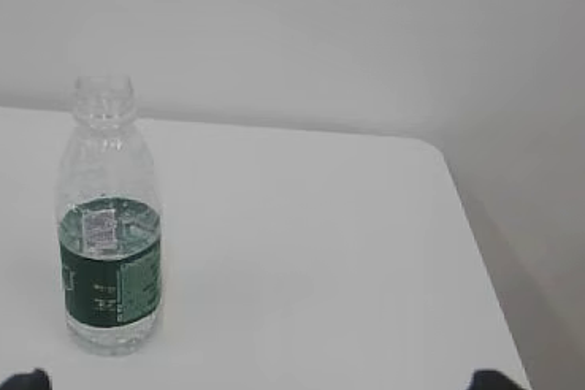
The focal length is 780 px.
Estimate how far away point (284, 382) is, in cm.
48.8
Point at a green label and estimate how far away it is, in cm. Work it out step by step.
Pixel: (108, 294)
Edges: (64, 288), (161, 282)
Size in pixels = √((161 - 64)² + (288 - 282)²) = 97 px
Real size ≈ 5.8 cm
Depth = focal length × real size / size in pixels = 780 × 5.8 / 97 = 46.6 cm
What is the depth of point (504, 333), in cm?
54.1
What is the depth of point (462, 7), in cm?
64.5
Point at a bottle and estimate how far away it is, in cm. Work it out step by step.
Pixel: (105, 195)
Edges: (58, 219), (159, 210)
Size in pixels = √((159 - 58)² + (219 - 210)²) = 101 px
Real size ≈ 5.8 cm
Depth = focal length × real size / size in pixels = 780 × 5.8 / 101 = 44.8 cm
